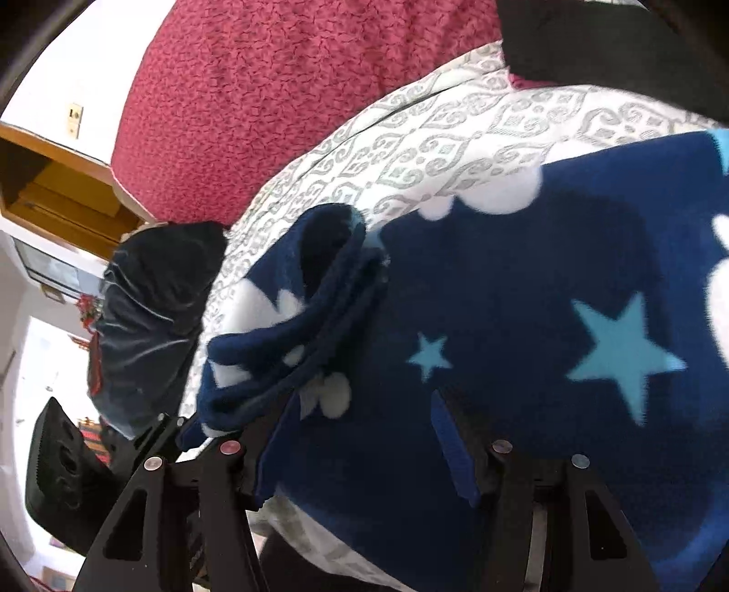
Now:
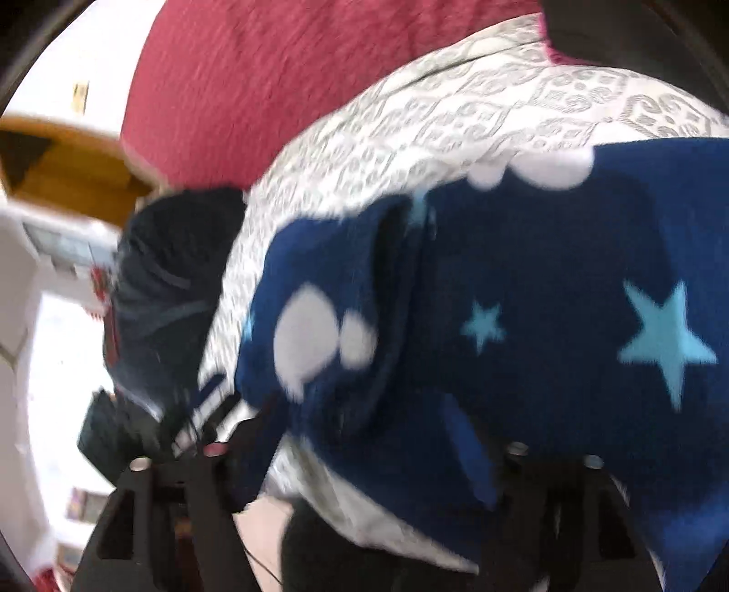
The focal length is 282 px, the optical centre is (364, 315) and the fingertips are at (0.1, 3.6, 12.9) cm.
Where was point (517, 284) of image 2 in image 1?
[458, 310]
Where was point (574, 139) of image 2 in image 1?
[530, 162]
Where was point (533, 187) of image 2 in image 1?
[482, 214]
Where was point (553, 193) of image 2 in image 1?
[502, 218]
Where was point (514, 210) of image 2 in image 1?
[463, 238]
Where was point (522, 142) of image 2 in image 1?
[480, 171]
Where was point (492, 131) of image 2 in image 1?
[451, 163]
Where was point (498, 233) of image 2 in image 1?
[442, 263]
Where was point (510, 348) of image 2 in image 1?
[455, 374]
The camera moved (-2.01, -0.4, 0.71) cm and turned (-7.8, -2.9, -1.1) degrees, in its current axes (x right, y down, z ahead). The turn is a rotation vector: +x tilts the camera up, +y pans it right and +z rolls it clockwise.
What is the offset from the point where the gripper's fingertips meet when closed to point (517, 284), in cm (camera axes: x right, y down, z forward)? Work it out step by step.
Same point in image 1: (458, 310)
Lens distortion: too large to triangulate
Estimated depth ≈ 12.7 cm
Right of the camera ≈ 7.8 cm
Down from the camera ≈ -1.6 cm
Offset = (right, down, depth) - fingertips = (7.8, -1.6, 12.7) - (0.1, 3.6, 12.9) = (7.7, -5.2, -0.2) cm
Would closing now pinch that exact spot? no
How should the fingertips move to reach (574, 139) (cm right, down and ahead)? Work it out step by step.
Same point in image 1: (530, 162)
Lens distortion: too large to triangulate
Estimated depth ≈ 14.0 cm
Right of the camera ≈ 16.4 cm
Down from the camera ≈ -13.8 cm
Offset = (right, down, depth) - fingertips = (16.4, -13.8, 14.0) - (0.1, 3.6, 12.9) = (16.3, -17.4, 1.1) cm
Would closing now pinch that exact spot? no
